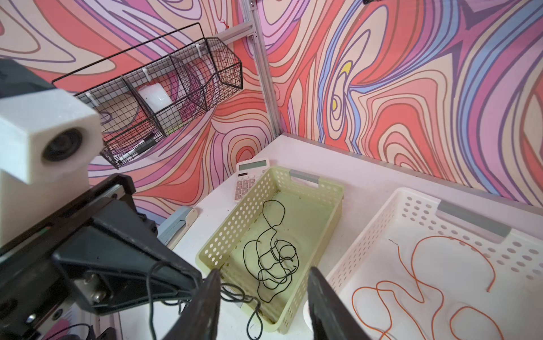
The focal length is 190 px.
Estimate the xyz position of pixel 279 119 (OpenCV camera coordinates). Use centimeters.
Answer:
(8.2, -20.0, 81.4)

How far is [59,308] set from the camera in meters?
0.127

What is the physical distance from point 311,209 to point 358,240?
16.8 cm

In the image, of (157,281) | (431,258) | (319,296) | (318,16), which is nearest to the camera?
(319,296)

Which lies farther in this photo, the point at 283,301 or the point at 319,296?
the point at 283,301

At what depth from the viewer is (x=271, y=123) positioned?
82.1 centimetres

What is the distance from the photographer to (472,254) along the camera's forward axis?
324 millimetres

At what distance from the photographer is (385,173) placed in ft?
1.692

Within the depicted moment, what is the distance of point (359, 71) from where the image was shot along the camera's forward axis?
49.2 centimetres

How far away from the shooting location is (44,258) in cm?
10.3

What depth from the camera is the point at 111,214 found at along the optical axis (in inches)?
5.12

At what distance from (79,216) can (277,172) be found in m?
0.439

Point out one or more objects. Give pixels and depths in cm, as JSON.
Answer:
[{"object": "calculator", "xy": [249, 176], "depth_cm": 62.6}]

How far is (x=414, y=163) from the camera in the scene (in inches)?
19.95

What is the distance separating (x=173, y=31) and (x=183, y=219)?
481mm

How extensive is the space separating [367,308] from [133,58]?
0.703 meters

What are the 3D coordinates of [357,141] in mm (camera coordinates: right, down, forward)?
(306, -82, 598)

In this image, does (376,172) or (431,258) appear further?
(376,172)
